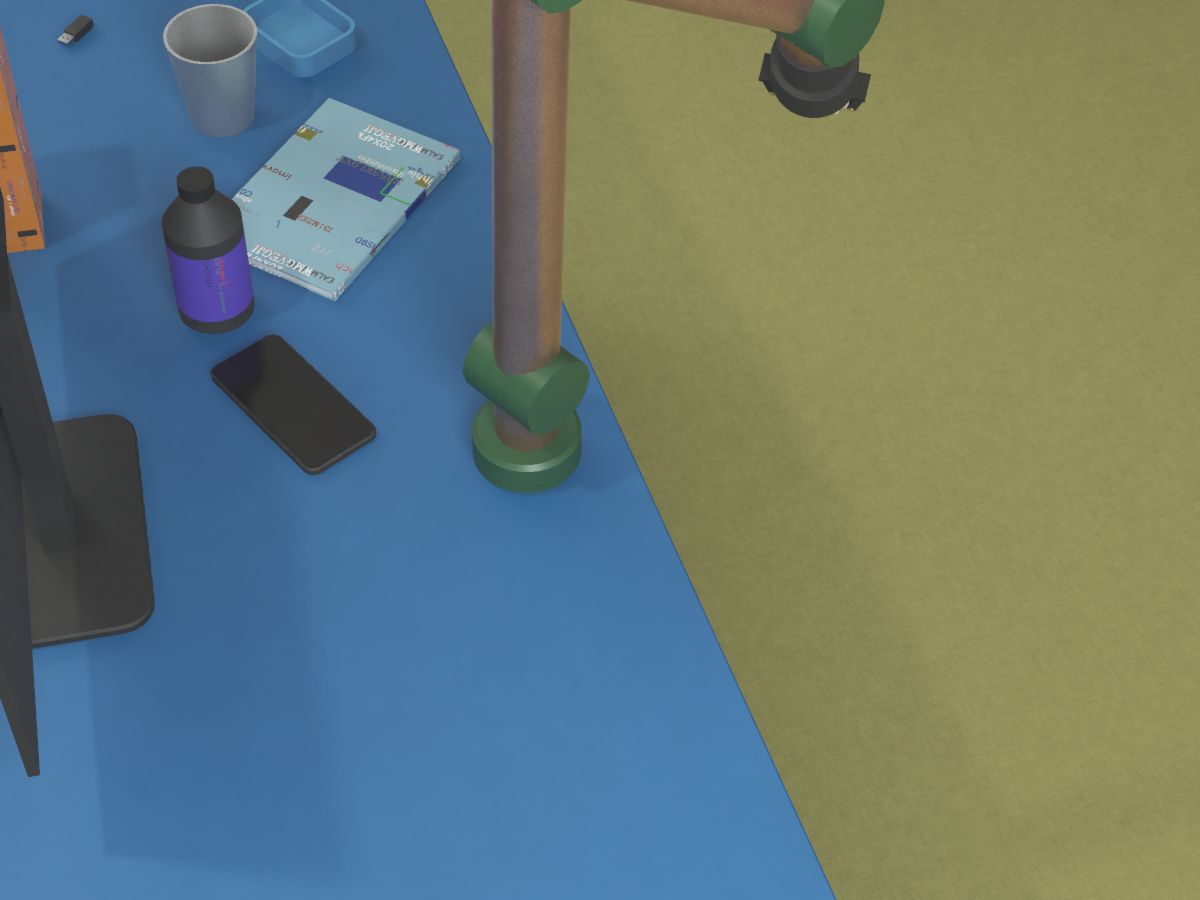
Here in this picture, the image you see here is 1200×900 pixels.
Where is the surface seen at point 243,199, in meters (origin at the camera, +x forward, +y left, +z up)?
(1.946, 0.321, 0.225)

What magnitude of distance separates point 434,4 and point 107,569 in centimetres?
202.6

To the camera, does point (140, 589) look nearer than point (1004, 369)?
Yes

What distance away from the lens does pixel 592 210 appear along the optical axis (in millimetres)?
3230

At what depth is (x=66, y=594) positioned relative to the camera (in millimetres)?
1665

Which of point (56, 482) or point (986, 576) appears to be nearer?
point (56, 482)

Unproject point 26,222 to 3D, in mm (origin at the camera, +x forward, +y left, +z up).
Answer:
(1888, 501, 199)

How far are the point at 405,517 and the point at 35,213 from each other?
45.1 centimetres

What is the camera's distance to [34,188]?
1900 millimetres

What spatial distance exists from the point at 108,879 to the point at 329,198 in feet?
2.257

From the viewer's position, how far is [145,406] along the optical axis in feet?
5.909

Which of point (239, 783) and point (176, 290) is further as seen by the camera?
point (176, 290)

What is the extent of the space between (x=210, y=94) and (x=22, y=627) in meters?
0.650

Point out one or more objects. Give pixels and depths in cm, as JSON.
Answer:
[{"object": "tray", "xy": [302, 34], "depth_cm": 210.5}, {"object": "plug", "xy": [76, 30], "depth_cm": 209.2}]

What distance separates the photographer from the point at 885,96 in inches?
134.13

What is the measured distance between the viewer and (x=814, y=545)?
9.307ft

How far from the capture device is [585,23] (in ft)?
11.505

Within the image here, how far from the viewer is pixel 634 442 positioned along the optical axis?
2.943m
